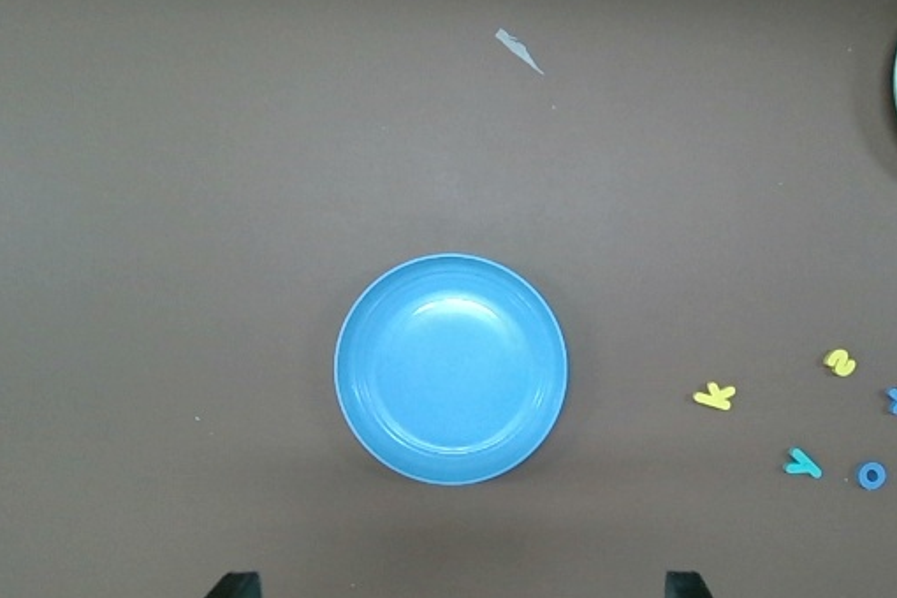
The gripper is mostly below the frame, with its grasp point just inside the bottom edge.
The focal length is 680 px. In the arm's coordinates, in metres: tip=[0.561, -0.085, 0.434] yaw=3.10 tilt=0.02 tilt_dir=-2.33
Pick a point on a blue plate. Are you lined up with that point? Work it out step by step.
Blue plate: at (451, 366)
Where the gripper would land: (489, 366)
Error right in the image ≈ -0.034 m
Error up in the image ≈ 0.001 m
Image right, in the arm's axes = (cos(yaw), sin(yaw)) = (cos(3.10), sin(3.10)) = (-0.999, 0.042)
Image up, in the arm's axes = (-sin(yaw), cos(yaw)) = (-0.042, -0.999)
Move = error right * image right + error up * image up = -0.034 * (-0.999, 0.042) + 0.001 * (-0.042, -0.999) = (0.034, -0.002) m
Target = tip + move = (0.561, -0.085) + (0.034, -0.002) = (0.595, -0.087) m
Distance to move = sqrt(0.034^2 + (-0.002)^2) = 0.034 m
Lined up (within 0.02 m)? 0.034 >= 0.02, so no
